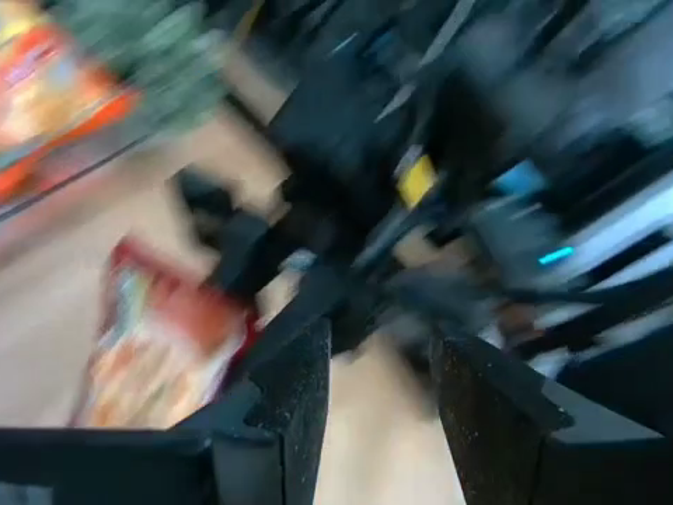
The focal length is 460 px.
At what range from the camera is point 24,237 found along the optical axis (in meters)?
0.349

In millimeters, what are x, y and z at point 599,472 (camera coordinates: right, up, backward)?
(28, -23, -47)

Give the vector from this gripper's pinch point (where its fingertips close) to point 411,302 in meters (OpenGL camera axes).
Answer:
(0.026, -0.004, -0.109)

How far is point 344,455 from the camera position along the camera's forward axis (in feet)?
1.459

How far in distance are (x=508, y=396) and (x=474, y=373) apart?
11 millimetres

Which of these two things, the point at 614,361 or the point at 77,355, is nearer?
the point at 77,355

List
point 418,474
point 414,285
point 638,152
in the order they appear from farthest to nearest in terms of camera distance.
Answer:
point 638,152 → point 418,474 → point 414,285

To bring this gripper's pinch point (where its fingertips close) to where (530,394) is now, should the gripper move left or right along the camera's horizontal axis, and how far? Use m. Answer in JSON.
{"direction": "right", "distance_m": 0.019}

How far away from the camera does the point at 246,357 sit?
0.679 feet

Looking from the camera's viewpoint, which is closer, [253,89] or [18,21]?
[18,21]

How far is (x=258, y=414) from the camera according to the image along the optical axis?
61 mm

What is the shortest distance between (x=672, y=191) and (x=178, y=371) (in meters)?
3.461

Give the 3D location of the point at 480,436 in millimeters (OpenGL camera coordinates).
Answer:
(25, -31, -77)

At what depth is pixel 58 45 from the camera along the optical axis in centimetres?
32.0

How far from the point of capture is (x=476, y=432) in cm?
7.8

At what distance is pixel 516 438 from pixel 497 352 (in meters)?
0.022

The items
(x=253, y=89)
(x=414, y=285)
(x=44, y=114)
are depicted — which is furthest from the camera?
(x=253, y=89)

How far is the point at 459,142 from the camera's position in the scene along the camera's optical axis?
0.242 m

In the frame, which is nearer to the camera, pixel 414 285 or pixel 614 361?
pixel 414 285

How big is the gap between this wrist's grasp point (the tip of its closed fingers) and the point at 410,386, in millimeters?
515

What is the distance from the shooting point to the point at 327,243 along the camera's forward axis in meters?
0.245

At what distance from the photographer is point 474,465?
79 mm

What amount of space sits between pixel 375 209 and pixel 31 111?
0.736 ft

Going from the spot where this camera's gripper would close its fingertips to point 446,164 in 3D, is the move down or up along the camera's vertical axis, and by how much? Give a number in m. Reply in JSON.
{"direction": "up", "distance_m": 0.069}

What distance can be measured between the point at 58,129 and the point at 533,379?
0.318 meters

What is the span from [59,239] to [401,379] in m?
0.421

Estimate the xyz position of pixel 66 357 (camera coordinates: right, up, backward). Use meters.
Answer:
(-0.191, -0.074, -0.319)
